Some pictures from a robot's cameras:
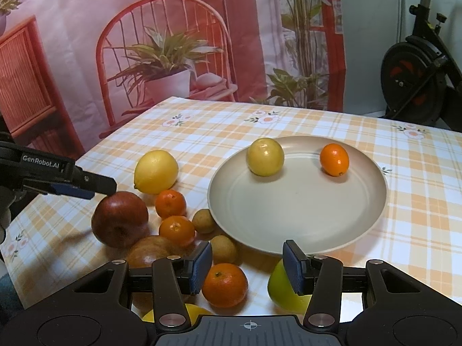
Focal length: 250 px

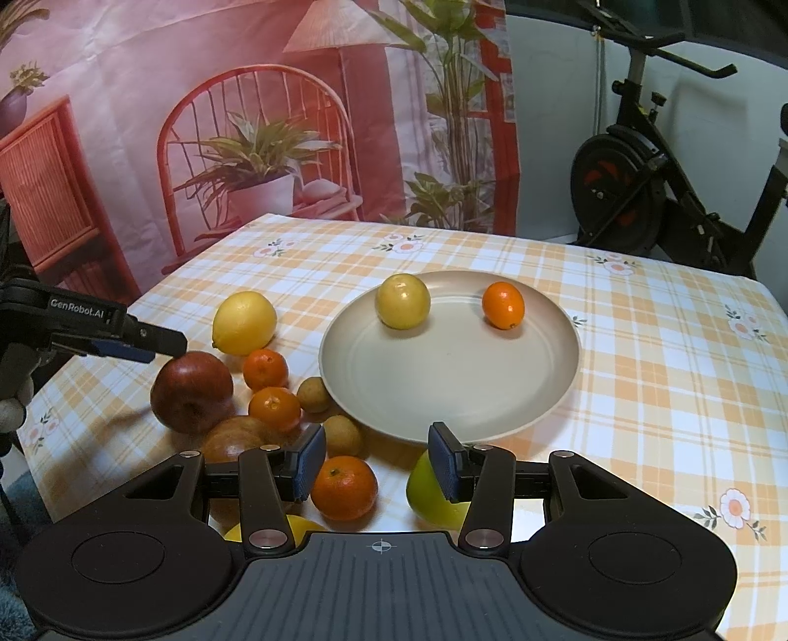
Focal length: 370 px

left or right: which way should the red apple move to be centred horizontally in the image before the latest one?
right
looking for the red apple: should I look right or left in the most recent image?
left
